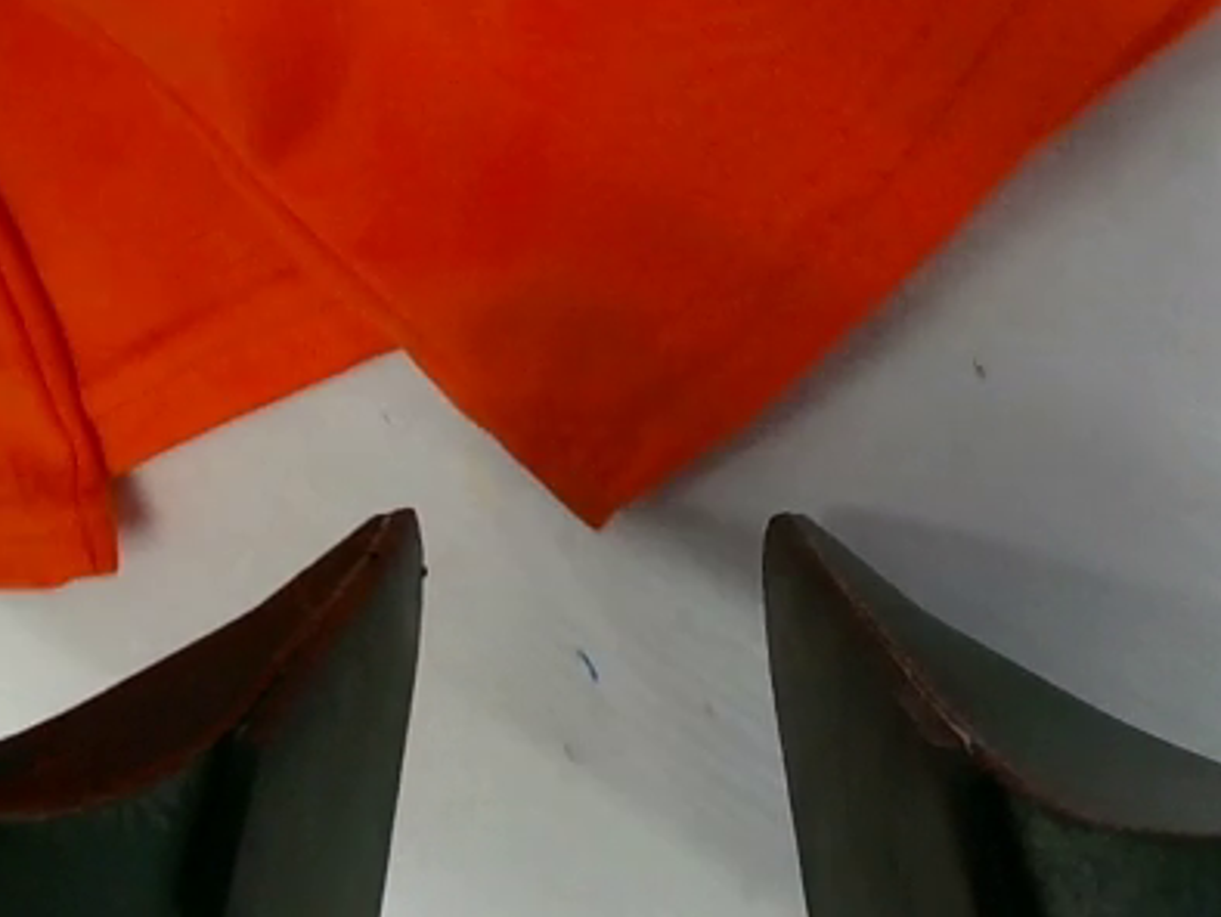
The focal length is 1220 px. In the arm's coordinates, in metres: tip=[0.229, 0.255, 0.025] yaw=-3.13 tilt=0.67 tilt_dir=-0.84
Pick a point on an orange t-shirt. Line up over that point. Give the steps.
Orange t-shirt: at (119, 35)
Going straight down, the gripper lands at: (635, 502)
Error right in the image ≈ -0.065 m
Error up in the image ≈ 0.057 m
Image right, in the arm's axes = (cos(yaw), sin(yaw)) = (cos(-3.13), sin(-3.13)) = (-1.000, -0.012)
Image up, in the arm's axes = (-sin(yaw), cos(yaw)) = (0.012, -1.000)
Move = error right × image right + error up × image up = -0.065 × (-1.000, -0.012) + 0.057 × (0.012, -1.000) = (0.066, -0.056) m
New position = tip + move = (0.229, 0.255) + (0.066, -0.056) = (0.295, 0.199) m
Distance to move = √(0.066² + (-0.056)²) = 0.087 m
Lined up to begin with (within 0.02 m)? 0.087 ≥ 0.02, so no
